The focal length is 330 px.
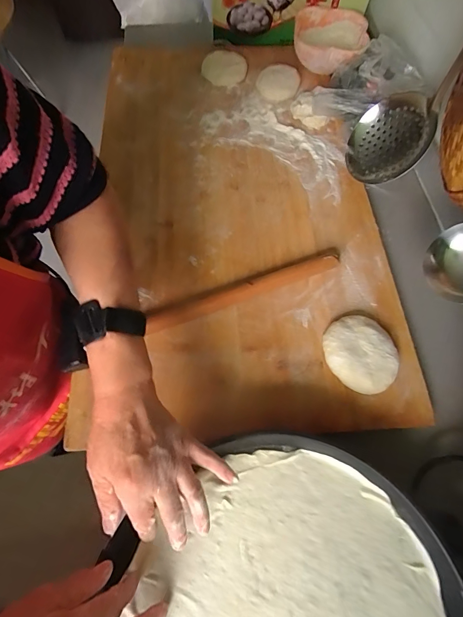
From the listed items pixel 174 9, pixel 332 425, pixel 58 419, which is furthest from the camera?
pixel 174 9

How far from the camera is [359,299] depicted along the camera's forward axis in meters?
0.48

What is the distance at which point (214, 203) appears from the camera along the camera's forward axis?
0.53 metres

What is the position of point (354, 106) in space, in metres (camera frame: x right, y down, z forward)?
(0.198, -0.324, 0.515)

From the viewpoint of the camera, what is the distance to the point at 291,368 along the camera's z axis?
1.446 feet

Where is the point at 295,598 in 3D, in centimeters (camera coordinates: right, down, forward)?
(5.9, 26.7, 33.4)

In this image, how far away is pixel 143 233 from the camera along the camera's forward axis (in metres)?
0.51

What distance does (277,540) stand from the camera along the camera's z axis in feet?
1.14

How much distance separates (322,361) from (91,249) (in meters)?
0.31

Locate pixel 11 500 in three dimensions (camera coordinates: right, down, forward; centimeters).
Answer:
(-55.2, 47.7, 87.3)

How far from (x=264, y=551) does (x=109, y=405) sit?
8.29 inches

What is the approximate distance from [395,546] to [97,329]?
358mm

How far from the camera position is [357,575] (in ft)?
1.12

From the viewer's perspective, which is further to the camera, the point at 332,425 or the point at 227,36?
the point at 227,36

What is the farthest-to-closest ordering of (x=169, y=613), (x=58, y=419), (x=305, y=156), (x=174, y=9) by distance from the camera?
(x=174, y=9), (x=58, y=419), (x=305, y=156), (x=169, y=613)

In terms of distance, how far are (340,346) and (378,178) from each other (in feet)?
0.86

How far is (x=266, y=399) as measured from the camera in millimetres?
425

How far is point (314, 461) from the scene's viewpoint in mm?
377

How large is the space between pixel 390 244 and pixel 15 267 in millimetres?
511

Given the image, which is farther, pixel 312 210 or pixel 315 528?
pixel 312 210

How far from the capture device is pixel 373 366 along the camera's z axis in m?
0.42

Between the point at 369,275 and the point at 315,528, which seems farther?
the point at 369,275

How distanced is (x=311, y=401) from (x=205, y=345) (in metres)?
0.15
